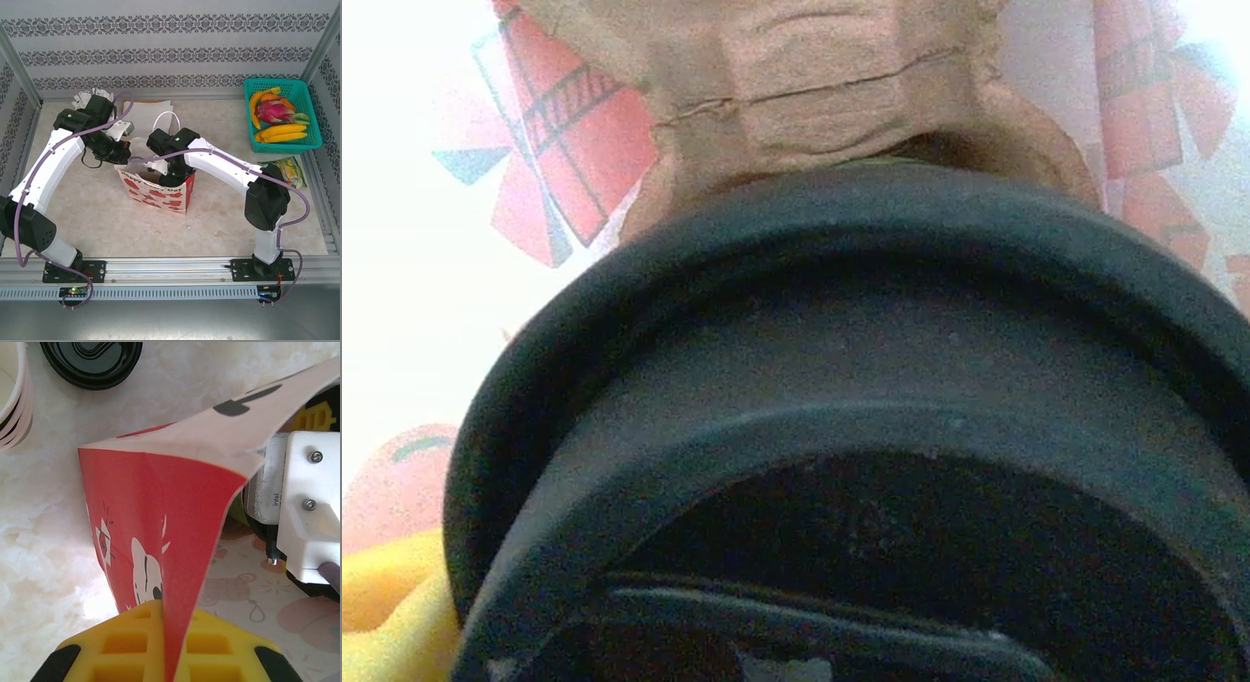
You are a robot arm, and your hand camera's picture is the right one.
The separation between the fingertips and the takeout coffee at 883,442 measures 47 mm.
